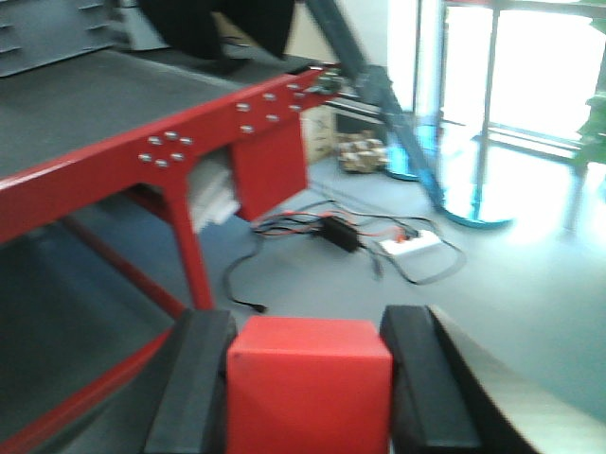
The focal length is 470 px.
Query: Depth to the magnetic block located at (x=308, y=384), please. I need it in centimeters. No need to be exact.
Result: Approx. 9 centimeters.
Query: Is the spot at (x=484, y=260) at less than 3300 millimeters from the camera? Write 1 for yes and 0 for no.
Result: 1
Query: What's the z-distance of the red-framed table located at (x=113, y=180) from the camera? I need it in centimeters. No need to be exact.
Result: Approx. 92 centimeters.
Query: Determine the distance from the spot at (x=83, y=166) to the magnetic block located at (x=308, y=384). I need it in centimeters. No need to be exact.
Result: Approx. 88 centimeters.
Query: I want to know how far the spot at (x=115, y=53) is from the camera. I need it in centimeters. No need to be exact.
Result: Approx. 155 centimeters.
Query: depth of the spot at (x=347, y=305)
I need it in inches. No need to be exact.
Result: Approx. 60 inches.
